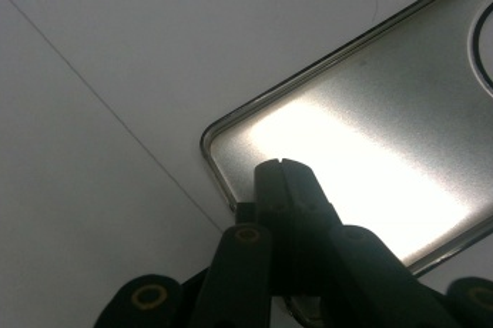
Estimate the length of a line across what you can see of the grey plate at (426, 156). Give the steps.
Actual size ≈ 8.5 cm
Edges: (331, 54), (449, 254)
Apparent size = √((449 - 331)² + (254 - 54)²) = 232 px
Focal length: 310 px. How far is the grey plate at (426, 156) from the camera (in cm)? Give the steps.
Depth = focal length · actual size / apparent size = 310 · 8.5 / 232 = 11.4 cm
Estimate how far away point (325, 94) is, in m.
0.120
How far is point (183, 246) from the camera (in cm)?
11.4
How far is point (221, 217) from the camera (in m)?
0.115
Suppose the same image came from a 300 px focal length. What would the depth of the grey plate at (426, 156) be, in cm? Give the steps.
Depth = focal length · actual size / apparent size = 300 · 8.5 / 232 = 11.0 cm
